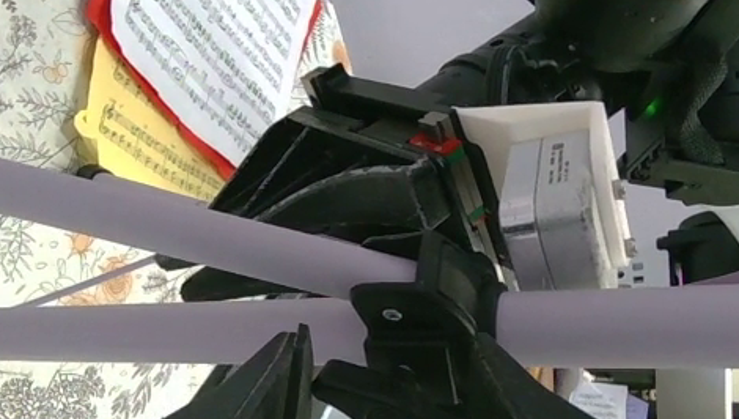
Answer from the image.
Question: What's the camera's distance to pixel x=442, y=331? (Unit: centimetres) A rough figure will do. Answer in a sentence.
Answer: From the lens, pixel x=442, y=331 is about 15 centimetres away.

Question: What's the camera's distance to pixel x=375, y=322? (Unit: centimetres) A rough figure will do. Answer in a sentence.
Answer: From the lens, pixel x=375, y=322 is about 16 centimetres away.

Question: What's the camera's distance to pixel x=640, y=415? (Unit: centimetres) A rough figure will do. Answer in a sentence.
Answer: From the lens, pixel x=640, y=415 is about 120 centimetres away.

Question: What's the camera's distance to pixel x=651, y=139? (Unit: centimetres) A rough figure will do. Answer in a sentence.
Answer: From the lens, pixel x=651, y=139 is about 28 centimetres away.

Question: What's the camera's distance to pixel x=700, y=246? (Unit: centimetres) A rough figure will do. Answer in a sentence.
Answer: From the lens, pixel x=700, y=246 is about 50 centimetres away.

